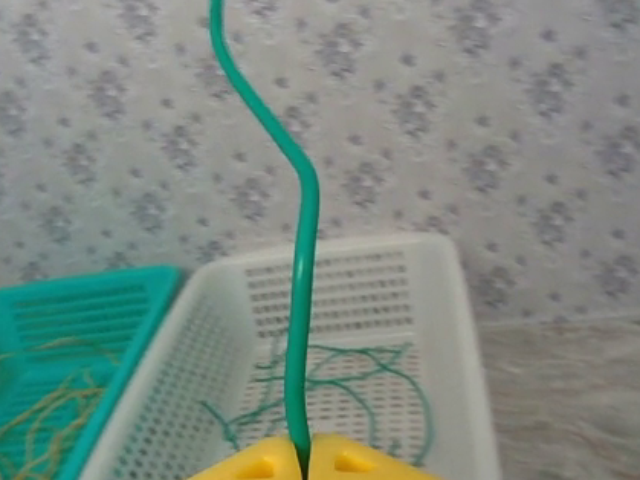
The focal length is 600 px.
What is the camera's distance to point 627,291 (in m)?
0.599

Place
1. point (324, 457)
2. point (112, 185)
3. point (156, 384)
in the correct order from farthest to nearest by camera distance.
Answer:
point (112, 185) > point (156, 384) > point (324, 457)

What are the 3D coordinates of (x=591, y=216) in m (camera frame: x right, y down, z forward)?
(0.255, -0.022, 0.568)

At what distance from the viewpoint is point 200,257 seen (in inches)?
25.65

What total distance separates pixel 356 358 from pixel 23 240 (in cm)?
40.5

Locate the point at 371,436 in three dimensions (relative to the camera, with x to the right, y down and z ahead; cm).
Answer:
(4.3, 16.5, 50.1)

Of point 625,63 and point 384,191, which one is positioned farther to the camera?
point 384,191

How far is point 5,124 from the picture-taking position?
0.608 metres

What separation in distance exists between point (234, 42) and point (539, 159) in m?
0.297

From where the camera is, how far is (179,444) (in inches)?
18.80

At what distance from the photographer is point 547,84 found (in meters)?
0.518

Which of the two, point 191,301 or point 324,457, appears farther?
point 191,301

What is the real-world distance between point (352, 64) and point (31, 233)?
0.411 metres

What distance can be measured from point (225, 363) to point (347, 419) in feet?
0.452

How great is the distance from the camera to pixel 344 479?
0.076m

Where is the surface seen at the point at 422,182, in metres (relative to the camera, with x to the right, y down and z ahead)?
(0.097, -0.055, 0.576)

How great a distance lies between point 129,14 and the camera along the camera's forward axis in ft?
1.764

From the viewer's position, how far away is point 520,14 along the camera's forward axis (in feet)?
1.625

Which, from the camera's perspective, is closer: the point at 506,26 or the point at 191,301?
the point at 506,26

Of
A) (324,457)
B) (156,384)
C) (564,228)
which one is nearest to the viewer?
(324,457)

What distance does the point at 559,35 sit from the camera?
0.499 meters

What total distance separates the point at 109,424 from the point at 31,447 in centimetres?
19.9

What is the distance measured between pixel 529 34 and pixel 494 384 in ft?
0.996
